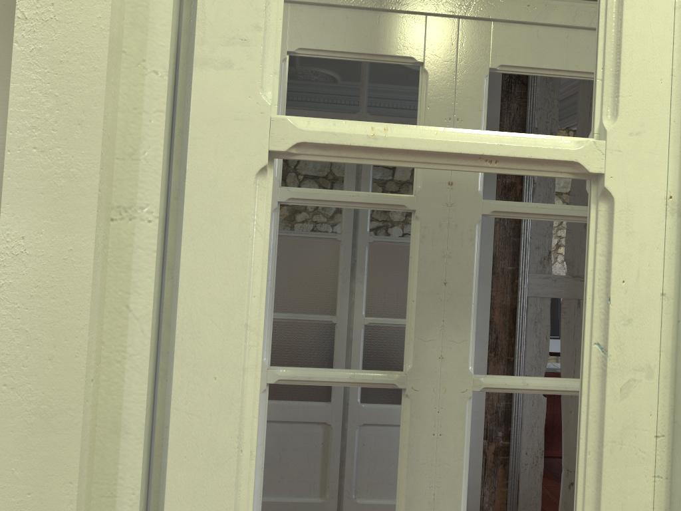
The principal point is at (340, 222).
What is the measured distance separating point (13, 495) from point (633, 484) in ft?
1.91

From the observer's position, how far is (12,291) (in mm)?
509

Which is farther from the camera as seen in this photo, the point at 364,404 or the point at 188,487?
the point at 364,404

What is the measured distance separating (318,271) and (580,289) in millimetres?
1363

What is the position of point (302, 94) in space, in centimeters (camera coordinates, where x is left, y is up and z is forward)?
(19, 64, 296)

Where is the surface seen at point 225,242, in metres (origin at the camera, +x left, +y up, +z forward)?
(0.11, -0.02, 0.56)

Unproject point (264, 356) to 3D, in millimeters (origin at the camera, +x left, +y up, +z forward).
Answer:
(183, -321, 1415)

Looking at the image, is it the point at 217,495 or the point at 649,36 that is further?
the point at 649,36

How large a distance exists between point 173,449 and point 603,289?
45cm

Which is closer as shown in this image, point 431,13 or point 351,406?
point 431,13

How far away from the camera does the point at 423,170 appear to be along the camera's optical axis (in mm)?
1452

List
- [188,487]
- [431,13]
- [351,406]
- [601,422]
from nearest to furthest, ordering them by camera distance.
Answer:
1. [188,487]
2. [601,422]
3. [431,13]
4. [351,406]

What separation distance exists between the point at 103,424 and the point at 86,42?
1.14ft

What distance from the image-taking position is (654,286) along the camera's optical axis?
0.60m

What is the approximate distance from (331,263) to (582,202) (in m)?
1.35

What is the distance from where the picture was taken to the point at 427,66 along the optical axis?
57.4 inches

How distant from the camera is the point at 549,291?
3.04 m

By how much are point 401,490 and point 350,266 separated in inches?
61.9

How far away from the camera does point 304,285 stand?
294 cm

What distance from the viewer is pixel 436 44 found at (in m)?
1.46

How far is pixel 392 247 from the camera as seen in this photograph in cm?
298

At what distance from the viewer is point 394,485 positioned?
2958 millimetres

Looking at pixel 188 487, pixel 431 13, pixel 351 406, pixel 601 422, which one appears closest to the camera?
pixel 188 487
